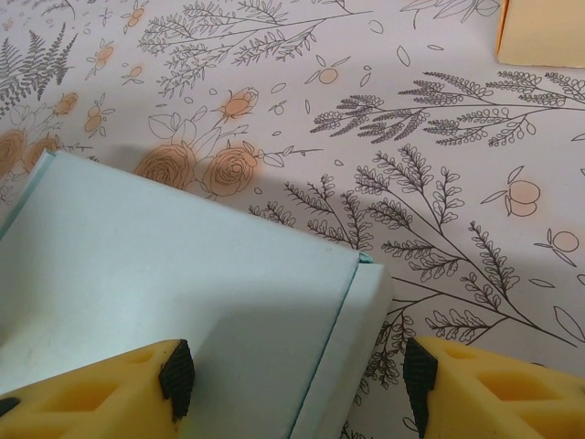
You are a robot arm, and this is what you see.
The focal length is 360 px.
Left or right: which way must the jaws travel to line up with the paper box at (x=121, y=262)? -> left
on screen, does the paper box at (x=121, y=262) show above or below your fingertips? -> above
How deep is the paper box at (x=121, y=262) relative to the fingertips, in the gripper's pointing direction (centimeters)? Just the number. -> 3
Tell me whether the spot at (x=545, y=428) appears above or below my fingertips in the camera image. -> below
